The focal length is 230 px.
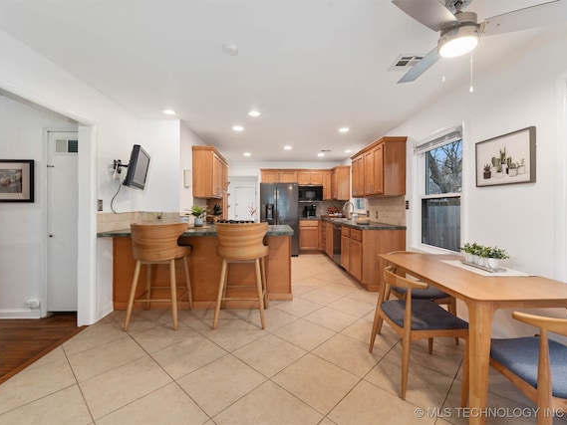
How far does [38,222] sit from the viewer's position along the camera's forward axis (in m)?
2.47

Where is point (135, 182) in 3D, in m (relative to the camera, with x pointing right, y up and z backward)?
(-1.75, 0.35, -2.68)

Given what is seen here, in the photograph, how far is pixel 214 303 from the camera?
2.78 meters

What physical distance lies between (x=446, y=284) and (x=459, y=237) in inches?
60.7

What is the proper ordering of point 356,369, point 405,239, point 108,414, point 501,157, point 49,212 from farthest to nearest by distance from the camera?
point 405,239 → point 49,212 → point 501,157 → point 356,369 → point 108,414

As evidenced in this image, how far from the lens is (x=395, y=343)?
2.07m

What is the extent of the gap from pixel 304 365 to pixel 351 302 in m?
1.41

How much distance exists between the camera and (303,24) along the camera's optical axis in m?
1.58

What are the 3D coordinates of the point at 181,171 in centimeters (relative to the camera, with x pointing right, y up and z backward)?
(-154, 62, -347)

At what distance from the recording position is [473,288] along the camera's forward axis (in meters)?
1.37

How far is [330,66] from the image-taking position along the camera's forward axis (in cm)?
207

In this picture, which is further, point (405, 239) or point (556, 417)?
point (405, 239)

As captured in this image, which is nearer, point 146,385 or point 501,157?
point 146,385

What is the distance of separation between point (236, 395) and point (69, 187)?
2770 mm

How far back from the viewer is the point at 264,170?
244 inches

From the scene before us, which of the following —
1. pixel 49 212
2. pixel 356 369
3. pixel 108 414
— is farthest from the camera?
pixel 49 212

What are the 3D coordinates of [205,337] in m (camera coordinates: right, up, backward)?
(-0.72, -1.16, -2.12)

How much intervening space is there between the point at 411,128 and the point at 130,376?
13.7 ft

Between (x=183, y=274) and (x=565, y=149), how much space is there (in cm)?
357

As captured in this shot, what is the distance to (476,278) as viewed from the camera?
61.6 inches

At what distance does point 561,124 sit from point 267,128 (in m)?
3.15

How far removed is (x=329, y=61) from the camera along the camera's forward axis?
2.00 m

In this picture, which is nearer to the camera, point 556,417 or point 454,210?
point 556,417
